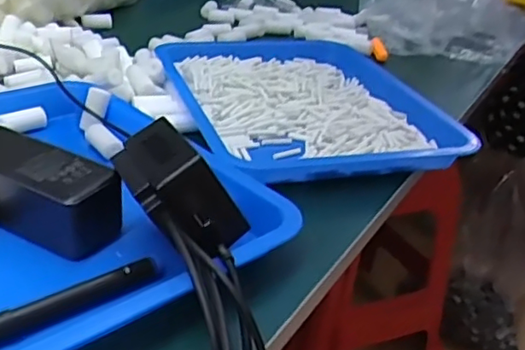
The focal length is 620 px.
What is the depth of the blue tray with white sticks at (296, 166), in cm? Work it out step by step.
Edge pixels: (157, 48), (478, 148)
Real size: about 36.9 cm
Size in the image = sqrt((478 - 157)^2 + (148 - 48)^2) = 336 px
Distance = focal length * real size / size in the image = 620 * 36.9 / 336 = 68.1 cm
